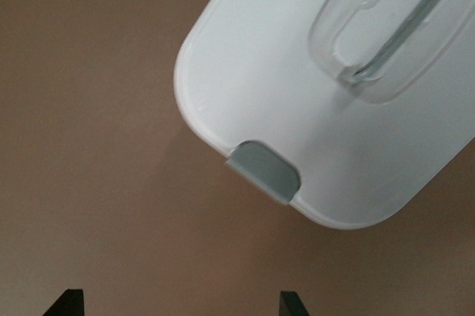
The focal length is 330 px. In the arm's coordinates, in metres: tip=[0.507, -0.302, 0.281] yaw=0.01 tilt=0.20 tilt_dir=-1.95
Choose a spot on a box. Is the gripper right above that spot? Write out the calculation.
Box: at (287, 93)
Where the gripper would land: (211, 164)
Error right in the image ≈ 0.068 m
Error up in the image ≈ 0.093 m
Image right, in the arm's axes = (cos(yaw), sin(yaw)) = (cos(0.01), sin(0.01)) = (1.000, 0.010)
Image up, in the arm's axes = (-sin(yaw), cos(yaw)) = (-0.010, 1.000)
Move = error right × image right + error up × image up = 0.068 × (1.000, 0.010) + 0.093 × (-0.010, 1.000) = (0.067, 0.094) m
New position = tip + move = (0.507, -0.302) + (0.067, 0.094) = (0.574, -0.208) m
Distance to move = √(0.067² + 0.094²) = 0.115 m
Lined up (within 0.02 m)? 0.115 ≥ 0.02, so no
